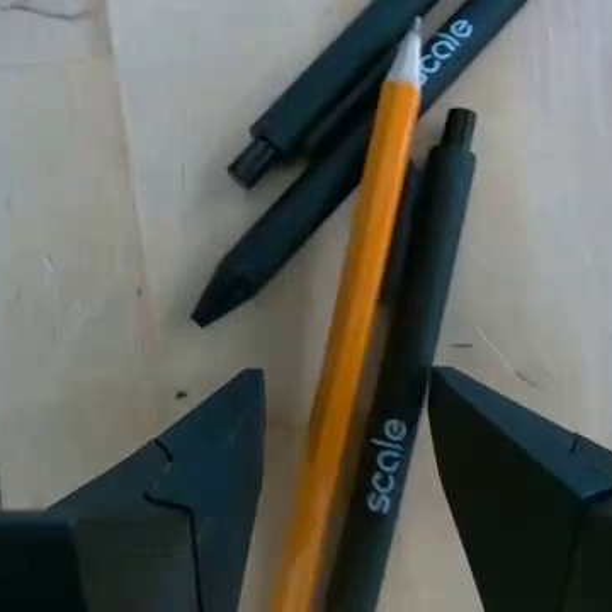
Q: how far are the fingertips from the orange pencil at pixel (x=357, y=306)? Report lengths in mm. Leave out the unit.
20
